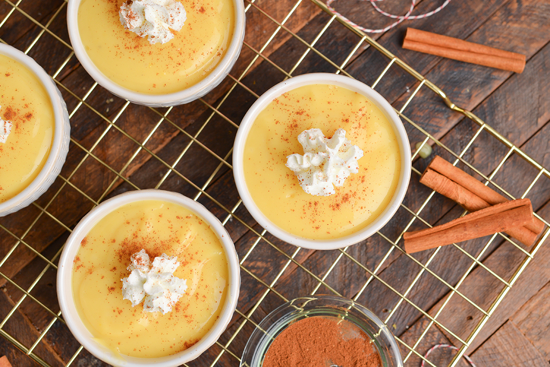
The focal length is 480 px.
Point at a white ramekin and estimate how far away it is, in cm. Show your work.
Location: (348, 85)
Edge pixels: (252, 105), (393, 214)
Size in pixels = sqrt((393 - 252)^2 + (214 - 105)^2) = 178 px
Physical size: about 9.4 cm
Distance from the camera = focal length * physical size / size in pixels = 480 * 9.4 / 178 = 25.3 cm
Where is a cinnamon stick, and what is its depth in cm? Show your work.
Location: (471, 226)
Edge pixels: (405, 245), (531, 207)
Size in pixels = sqrt((531 - 405)^2 + (245 - 207)^2) = 132 px
Physical size: about 7.8 cm
Distance from the camera = focal length * physical size / size in pixels = 480 * 7.8 / 132 = 28.4 cm
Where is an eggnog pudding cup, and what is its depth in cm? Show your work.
Location: (283, 144)
Edge pixels: (241, 126), (402, 196)
Size in pixels = sqrt((402 - 241)^2 + (196 - 126)^2) = 176 px
Physical size: about 9.4 cm
Distance from the camera = focal length * physical size / size in pixels = 480 * 9.4 / 176 = 25.6 cm
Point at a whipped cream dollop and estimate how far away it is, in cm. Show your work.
Location: (324, 161)
Edge pixels: (298, 177), (355, 145)
Size in pixels = sqrt((355 - 298)^2 + (177 - 145)^2) = 65 px
Physical size: about 3.4 cm
Distance from the camera = focal length * physical size / size in pixels = 480 * 3.4 / 65 = 25.1 cm
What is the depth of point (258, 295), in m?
0.299
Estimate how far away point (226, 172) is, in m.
0.298
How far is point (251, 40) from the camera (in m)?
0.299
